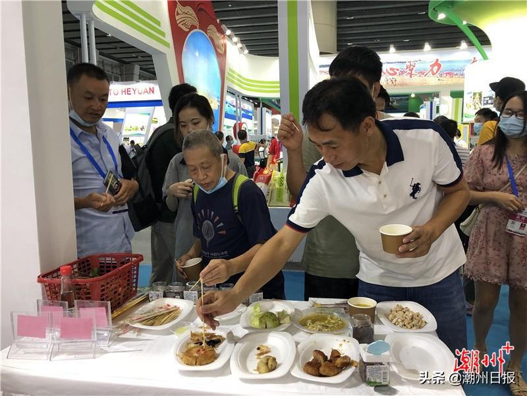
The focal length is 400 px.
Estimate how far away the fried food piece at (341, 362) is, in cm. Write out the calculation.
Endpoints: (336, 366), (349, 357)
Real size ~ 5.1 cm
Apparent size = sqrt((349 - 336)**2 + (366 - 357)**2) = 16 px
Distance from the camera = focal length * real size / apparent size = 400 * 5.1 / 16 = 127.5 cm
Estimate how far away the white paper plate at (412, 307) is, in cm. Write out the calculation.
Endpoints: (376, 316), (435, 318)
Real size ~ 23.2 cm
Apparent size = sqrt((435 - 376)**2 + (318 - 316)**2) = 59 px
Distance from the camera = focal length * real size / apparent size = 400 * 23.2 / 59 = 157.3 cm
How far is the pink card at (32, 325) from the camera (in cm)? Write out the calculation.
Endpoints: (16, 325), (48, 325)
Real size ~ 11.2 cm
Apparent size = 48 - 16 = 32 px
Distance from the camera = focal length * real size / apparent size = 400 * 11.2 / 32 = 140.0 cm
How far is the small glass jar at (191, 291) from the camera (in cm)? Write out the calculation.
Endpoints: (194, 281), (194, 302)
Real size ~ 9.5 cm
Apparent size = 302 - 281 = 21 px
Distance from the camera = focal length * real size / apparent size = 400 * 9.5 / 21 = 181.0 cm
